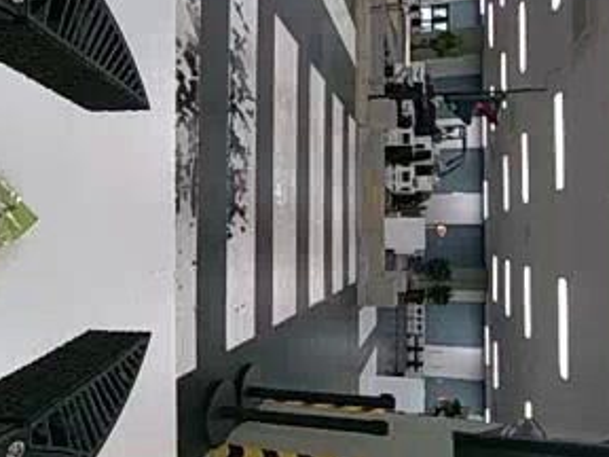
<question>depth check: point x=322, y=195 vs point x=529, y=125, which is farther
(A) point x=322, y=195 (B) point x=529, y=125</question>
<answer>B</answer>
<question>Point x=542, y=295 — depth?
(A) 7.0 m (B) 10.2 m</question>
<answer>A</answer>
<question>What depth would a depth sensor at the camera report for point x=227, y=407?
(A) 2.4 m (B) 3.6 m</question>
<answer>A</answer>
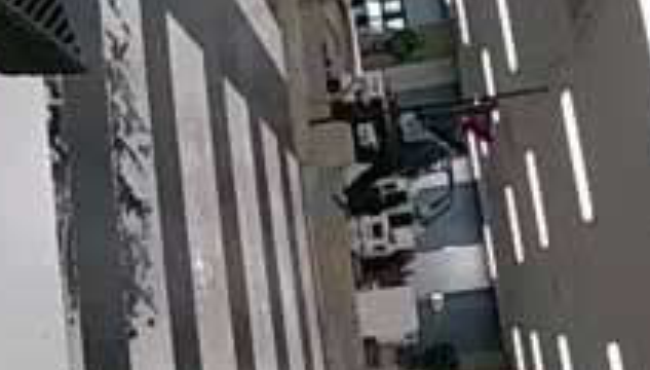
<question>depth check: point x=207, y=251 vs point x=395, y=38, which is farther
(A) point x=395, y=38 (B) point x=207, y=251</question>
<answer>A</answer>
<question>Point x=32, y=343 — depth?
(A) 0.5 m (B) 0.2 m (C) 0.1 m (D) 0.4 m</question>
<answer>A</answer>
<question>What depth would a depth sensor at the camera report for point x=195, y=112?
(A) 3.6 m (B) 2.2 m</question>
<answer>A</answer>
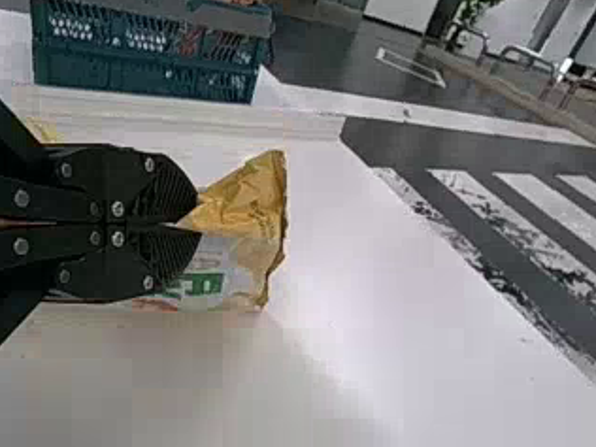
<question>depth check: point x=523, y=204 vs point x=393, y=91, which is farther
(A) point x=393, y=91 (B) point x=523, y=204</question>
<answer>A</answer>
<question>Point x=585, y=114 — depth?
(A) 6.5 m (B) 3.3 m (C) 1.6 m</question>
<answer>A</answer>
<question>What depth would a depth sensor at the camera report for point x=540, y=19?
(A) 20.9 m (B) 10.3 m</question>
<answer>B</answer>
